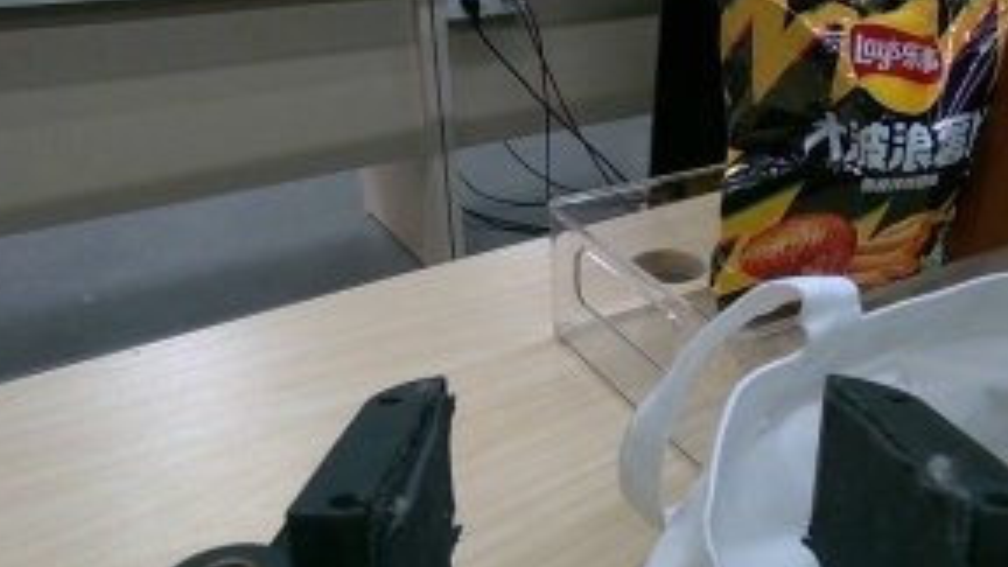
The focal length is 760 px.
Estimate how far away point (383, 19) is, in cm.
142.2
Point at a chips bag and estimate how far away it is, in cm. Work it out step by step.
Position in the image: (866, 40)
Endpoints: (729, 127), (977, 133)
Span in the image = √((977 − 729)² + (133 − 127)²) = 248 px
True span ≈ 11.8 cm
Depth = focal length × true span / span in the image = 760 × 11.8 / 248 = 36.2 cm
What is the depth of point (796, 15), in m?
0.342
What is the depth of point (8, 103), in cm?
117.4
